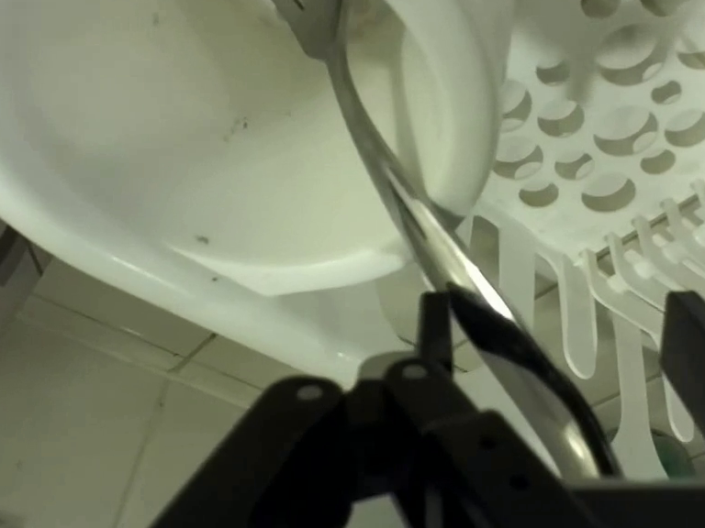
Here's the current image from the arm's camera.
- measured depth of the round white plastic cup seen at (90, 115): 18 cm
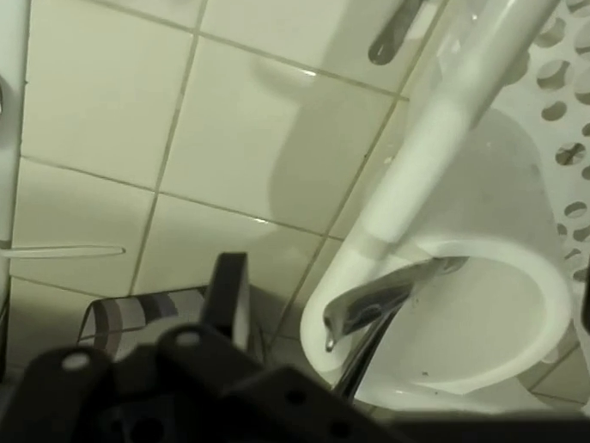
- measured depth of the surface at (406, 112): 35 cm
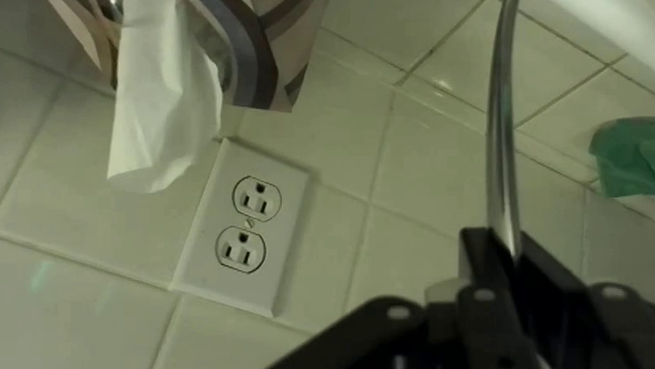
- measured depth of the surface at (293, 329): 42 cm
